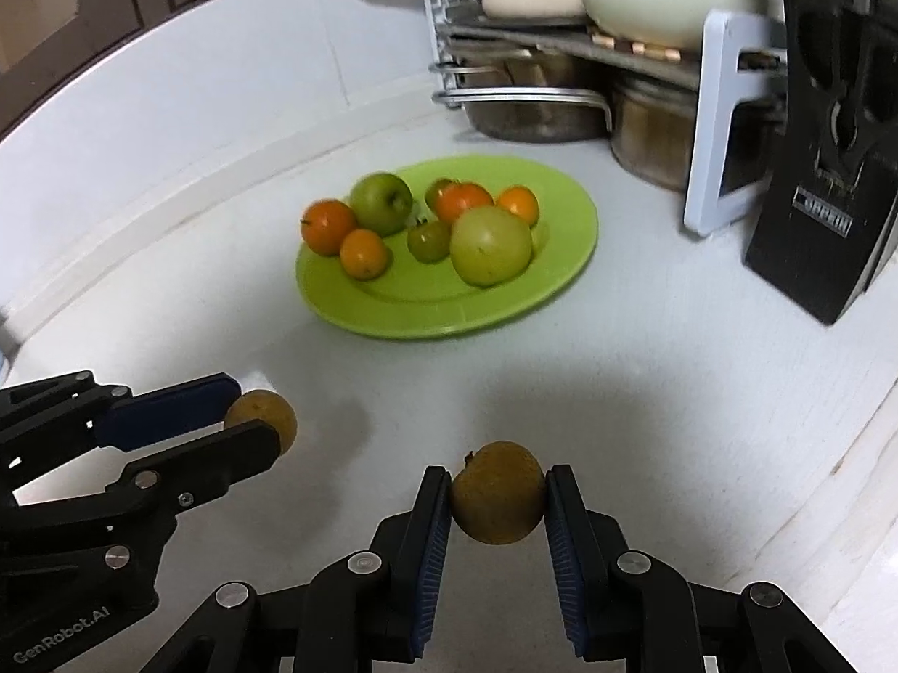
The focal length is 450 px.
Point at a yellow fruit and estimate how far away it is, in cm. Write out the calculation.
Pixel: (500, 492)
Edges: (498, 441), (498, 544)
Span in the image = 544 − 441 = 103 px
Real span ≈ 2.7 cm
Depth = focal length × real span ÷ span in the image = 450 × 2.7 ÷ 103 = 11.8 cm
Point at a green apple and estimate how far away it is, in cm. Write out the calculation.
Pixel: (488, 239)
Edges: (450, 250), (531, 241)
Span in the image = √((531 − 450)² + (250 − 241)²) = 81 px
Real span ≈ 4.8 cm
Depth = focal length × real span ÷ span in the image = 450 × 4.8 ÷ 81 = 26.7 cm
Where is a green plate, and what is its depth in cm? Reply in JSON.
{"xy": [416, 302], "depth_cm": 27.4}
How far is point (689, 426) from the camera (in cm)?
20.9
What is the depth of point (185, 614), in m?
0.16
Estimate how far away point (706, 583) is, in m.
0.16
